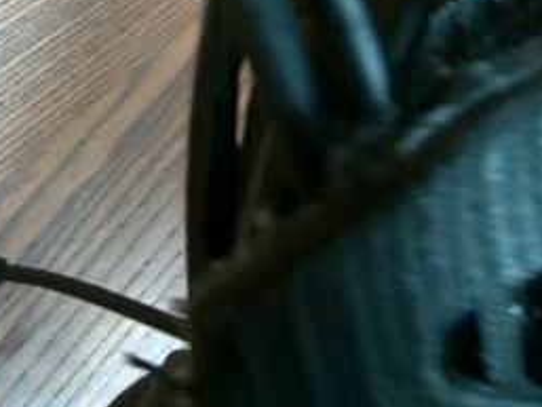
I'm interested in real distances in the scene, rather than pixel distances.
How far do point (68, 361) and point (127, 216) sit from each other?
62 mm

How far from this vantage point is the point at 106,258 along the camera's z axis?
0.919 ft

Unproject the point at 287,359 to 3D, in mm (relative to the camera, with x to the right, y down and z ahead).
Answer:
(1, 10, 47)

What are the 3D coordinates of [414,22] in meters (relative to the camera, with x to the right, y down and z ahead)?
(0.014, -0.017, 0.065)

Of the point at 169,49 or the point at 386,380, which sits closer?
the point at 386,380

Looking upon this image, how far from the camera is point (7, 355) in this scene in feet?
0.861

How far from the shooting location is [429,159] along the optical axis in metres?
0.041

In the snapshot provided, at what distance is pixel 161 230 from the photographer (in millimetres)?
292

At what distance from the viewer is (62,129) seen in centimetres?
26.7

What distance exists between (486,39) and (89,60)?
22.4 centimetres

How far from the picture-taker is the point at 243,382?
1.92 inches

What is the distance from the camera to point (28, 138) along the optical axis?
0.260m

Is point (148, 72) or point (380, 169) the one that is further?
point (148, 72)

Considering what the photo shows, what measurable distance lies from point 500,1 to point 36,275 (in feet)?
0.758

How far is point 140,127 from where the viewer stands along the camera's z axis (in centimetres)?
28.4

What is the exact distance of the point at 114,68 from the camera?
0.276 m

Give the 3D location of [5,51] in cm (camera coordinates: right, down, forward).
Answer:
(-10.1, -5.8, 25.3)

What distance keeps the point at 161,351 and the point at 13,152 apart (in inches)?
4.09

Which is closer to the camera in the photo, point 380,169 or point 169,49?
point 380,169

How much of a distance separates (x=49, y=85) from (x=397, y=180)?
0.244m

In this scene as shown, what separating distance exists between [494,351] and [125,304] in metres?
0.254
